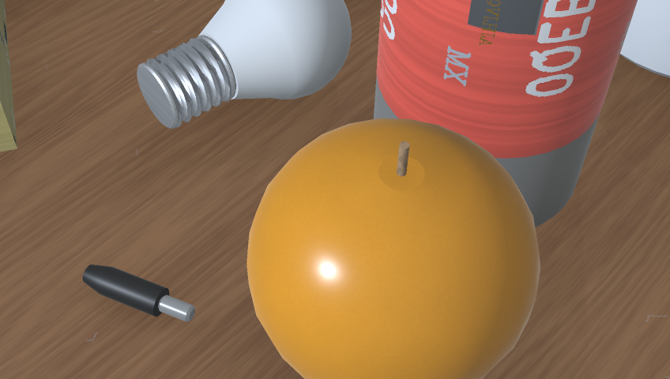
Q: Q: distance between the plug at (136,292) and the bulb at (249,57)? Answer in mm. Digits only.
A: 91
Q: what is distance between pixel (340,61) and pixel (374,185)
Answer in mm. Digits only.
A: 117
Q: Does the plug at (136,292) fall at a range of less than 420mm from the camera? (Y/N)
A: Y.
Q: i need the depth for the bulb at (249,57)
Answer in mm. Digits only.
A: 320
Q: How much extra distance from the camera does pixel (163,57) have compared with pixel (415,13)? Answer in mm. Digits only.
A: 60
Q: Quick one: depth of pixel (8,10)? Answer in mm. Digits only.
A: 388
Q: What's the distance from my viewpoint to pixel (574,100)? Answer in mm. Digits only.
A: 272
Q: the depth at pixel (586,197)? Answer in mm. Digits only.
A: 326
